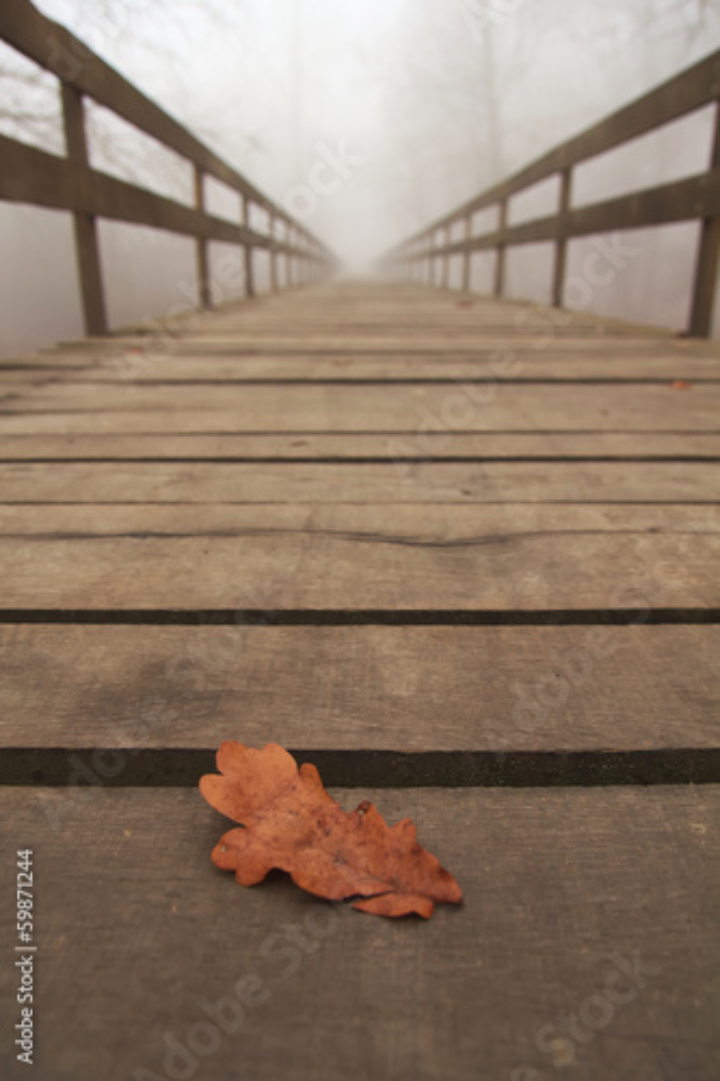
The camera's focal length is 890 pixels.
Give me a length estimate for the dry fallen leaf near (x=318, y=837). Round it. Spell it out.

Nine centimetres.

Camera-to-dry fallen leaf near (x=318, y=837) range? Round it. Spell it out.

Twenty-eight centimetres.

